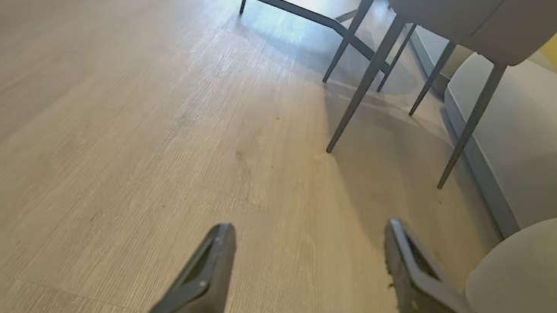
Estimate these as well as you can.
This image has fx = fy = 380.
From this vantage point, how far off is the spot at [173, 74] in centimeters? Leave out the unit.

117.8

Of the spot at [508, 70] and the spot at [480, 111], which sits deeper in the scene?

spot at [508, 70]

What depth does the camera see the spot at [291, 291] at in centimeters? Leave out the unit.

69.3

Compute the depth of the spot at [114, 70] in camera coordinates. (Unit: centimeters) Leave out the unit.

109.7

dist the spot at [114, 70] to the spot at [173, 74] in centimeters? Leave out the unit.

15.9

